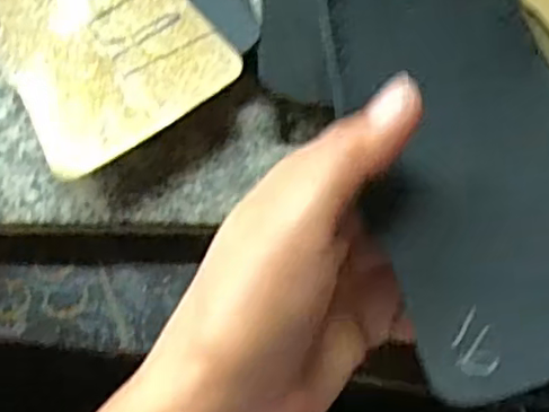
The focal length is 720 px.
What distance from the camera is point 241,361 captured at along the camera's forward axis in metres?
0.202

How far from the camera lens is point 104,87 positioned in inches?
11.15

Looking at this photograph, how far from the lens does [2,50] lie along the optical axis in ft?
0.965

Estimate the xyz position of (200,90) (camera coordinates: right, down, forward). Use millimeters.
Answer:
(-29, -43, 278)

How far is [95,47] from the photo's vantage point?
290 mm

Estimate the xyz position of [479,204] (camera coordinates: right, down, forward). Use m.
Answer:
(0.064, 0.000, 0.235)

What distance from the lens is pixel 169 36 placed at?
0.951 ft

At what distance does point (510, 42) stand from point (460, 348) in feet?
0.348

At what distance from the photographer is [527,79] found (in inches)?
9.92

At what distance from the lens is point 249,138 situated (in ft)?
0.971

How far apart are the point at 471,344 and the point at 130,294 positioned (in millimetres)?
145

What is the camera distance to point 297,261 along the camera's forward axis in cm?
20.3

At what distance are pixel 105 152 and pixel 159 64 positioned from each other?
1.63 inches

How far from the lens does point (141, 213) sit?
289 millimetres

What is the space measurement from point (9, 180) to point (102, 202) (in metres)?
0.041

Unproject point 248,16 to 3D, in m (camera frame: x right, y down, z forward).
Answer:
(-0.011, -0.075, 0.293)

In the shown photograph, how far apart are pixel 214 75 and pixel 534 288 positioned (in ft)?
0.453
